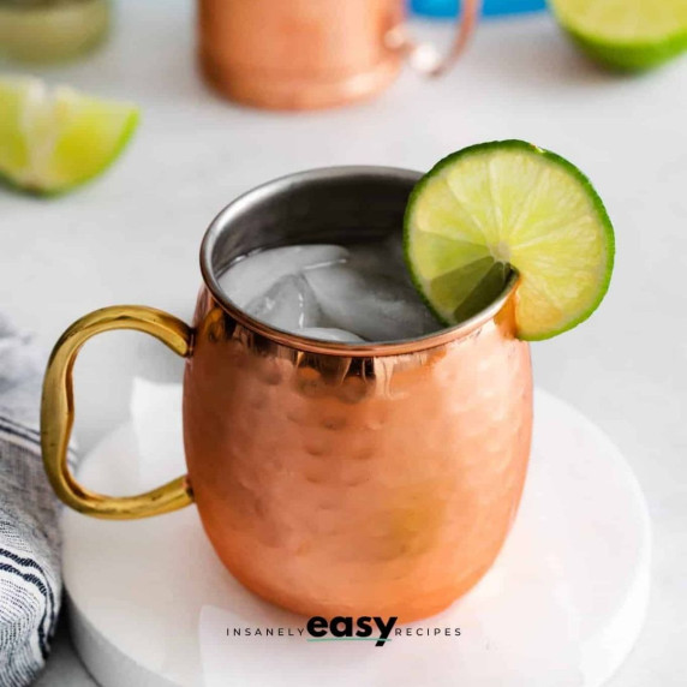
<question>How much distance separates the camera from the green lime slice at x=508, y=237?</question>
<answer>46.7 cm</answer>
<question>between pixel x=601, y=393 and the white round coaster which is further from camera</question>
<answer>pixel x=601, y=393</answer>
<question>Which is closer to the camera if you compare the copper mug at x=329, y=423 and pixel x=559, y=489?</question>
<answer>the copper mug at x=329, y=423</answer>
